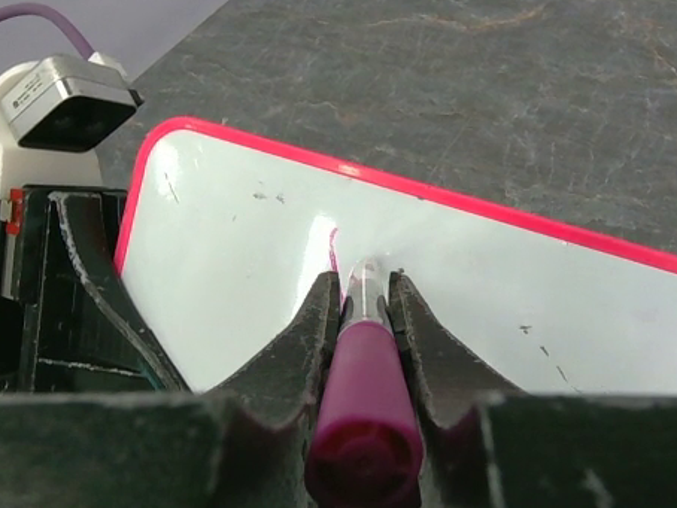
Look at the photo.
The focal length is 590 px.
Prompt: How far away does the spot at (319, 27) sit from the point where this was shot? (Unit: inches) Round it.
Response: About 24 inches

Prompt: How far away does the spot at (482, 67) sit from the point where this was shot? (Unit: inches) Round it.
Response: About 20 inches

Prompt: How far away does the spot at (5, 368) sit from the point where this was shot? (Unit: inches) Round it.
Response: About 11 inches

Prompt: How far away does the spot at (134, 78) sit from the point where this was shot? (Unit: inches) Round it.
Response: About 26 inches

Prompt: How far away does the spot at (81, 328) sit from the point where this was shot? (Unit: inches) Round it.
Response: About 11 inches

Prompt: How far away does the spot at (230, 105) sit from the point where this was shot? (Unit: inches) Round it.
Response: About 23 inches

